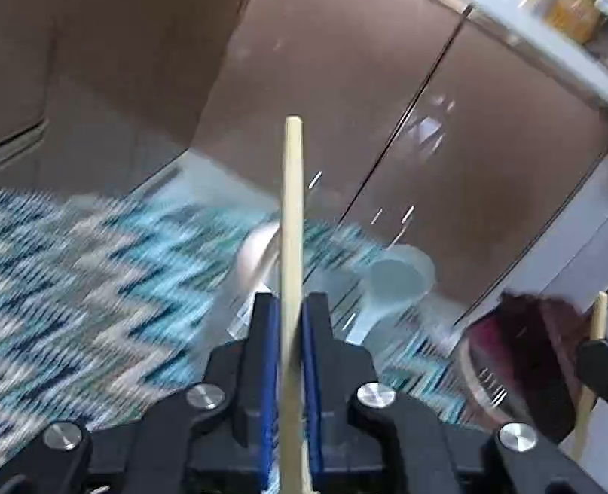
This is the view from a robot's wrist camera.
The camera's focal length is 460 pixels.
The camera is separated from the spot at pixel (220,400) by 7.5 centimetres.
Between the spot at pixel (370,199) and the spot at pixel (129,385), the one that lies farther from the camera is the spot at pixel (370,199).
The range from the camera to the spot at pixel (445,121) is 96.1 centimetres.
The distance from the camera to the spot at pixel (431,373) is 45.4 centimetres.
Between the spot at pixel (445,121) and the spot at pixel (212,412), the distance is 99.4 centimetres.
For the spot at pixel (212,412) versus the spot at pixel (491,251), closer to the camera is the spot at pixel (212,412).
